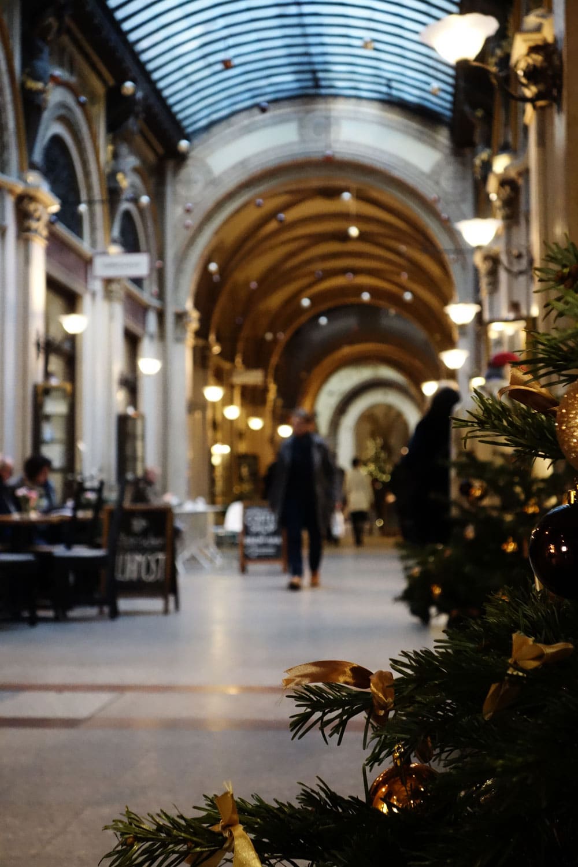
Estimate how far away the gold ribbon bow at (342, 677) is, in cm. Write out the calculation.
Edges: (285, 671), (393, 707)
Actual span ≈ 12.9 cm
Span in pixels = √((393 - 285)² + (707 - 671)²) = 114 px
Focal length ≈ 980 px
Distance from the camera = focal length × actual span / span in pixels = 980 × 12.9 / 114 = 110.9 cm
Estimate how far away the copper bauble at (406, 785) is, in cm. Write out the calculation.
Edges: (373, 782), (432, 782)
Actual span ≈ 7.5 cm
Span in pixels = 432 - 373 = 59 px
Distance from the camera = focal length × actual span / span in pixels = 980 × 7.5 / 59 = 124.6 cm
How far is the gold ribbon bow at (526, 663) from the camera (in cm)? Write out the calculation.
Edges: (482, 715), (572, 644)
Actual span ≈ 11.1 cm
Span in pixels = √((572 - 482)² + (715 - 644)²) = 115 px
Distance from the camera = focal length × actual span / span in pixels = 980 × 11.1 / 115 = 94.6 cm
